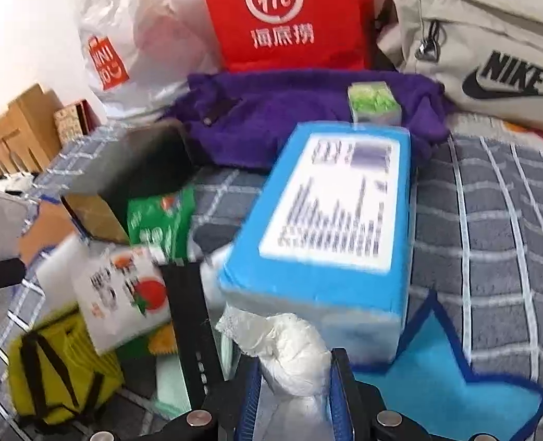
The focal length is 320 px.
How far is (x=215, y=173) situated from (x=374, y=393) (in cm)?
27.3

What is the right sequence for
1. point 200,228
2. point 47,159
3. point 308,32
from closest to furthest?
point 200,228 → point 308,32 → point 47,159

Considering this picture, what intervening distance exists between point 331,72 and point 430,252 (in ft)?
1.020

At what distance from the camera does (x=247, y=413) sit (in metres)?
0.079

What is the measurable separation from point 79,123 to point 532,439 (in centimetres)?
107.4

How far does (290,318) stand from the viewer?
11.4cm

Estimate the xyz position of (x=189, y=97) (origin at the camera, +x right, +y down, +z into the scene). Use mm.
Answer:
(-121, -186, 444)

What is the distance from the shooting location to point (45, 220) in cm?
35.5

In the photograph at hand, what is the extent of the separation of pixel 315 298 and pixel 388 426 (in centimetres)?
7.2

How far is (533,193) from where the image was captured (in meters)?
0.230

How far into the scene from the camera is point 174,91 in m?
0.483

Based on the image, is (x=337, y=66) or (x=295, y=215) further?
(x=337, y=66)

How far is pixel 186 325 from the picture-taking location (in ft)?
0.531

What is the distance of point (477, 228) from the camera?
20.7 cm

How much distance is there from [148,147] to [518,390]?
32.9 centimetres

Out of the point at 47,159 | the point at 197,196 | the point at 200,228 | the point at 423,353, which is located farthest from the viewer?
the point at 47,159

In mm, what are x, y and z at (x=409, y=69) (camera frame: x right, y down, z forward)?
(178, -211, 370)

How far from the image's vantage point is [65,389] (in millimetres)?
147

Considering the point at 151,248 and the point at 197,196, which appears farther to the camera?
the point at 197,196

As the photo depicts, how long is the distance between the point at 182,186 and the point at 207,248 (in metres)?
0.100

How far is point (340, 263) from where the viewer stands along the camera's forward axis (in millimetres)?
142

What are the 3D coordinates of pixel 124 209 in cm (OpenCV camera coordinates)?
(-12.4, -1.3, 25.2)

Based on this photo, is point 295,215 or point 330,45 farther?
point 330,45
